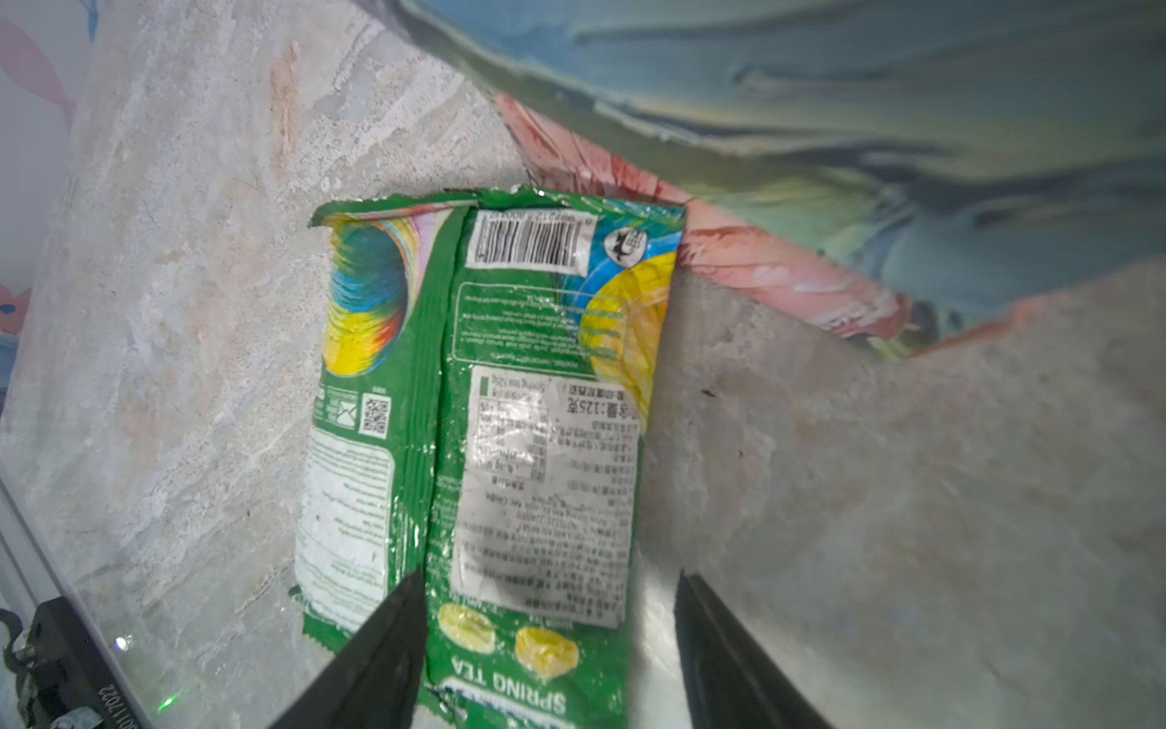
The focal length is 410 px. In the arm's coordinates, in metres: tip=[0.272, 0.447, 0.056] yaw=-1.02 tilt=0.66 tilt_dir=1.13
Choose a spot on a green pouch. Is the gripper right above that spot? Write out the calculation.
Green pouch: pixel (500, 302)
Spot straight below the gripper: (566, 577)
Offset right in the image ≈ -0.016 m
Offset up in the image ≈ 0.067 m
Image right, in the arm's axes = (cos(yaw), sin(yaw)) = (cos(-1.02), sin(-1.02)) = (0.523, -0.852)
Image up, in the arm's axes = (-sin(yaw), cos(yaw)) = (0.852, 0.523)
Move = offset right × image right + offset up × image up = -0.016 × (0.523, -0.852) + 0.067 × (0.852, 0.523) = (0.049, 0.049) m
Target = tip + move = (0.272, 0.447) + (0.049, 0.049) = (0.321, 0.496) m
Distance to move = √(0.049² + 0.049²) = 0.069 m
Lined up (within 0.02 m)? 0.069 ≥ 0.02, so no
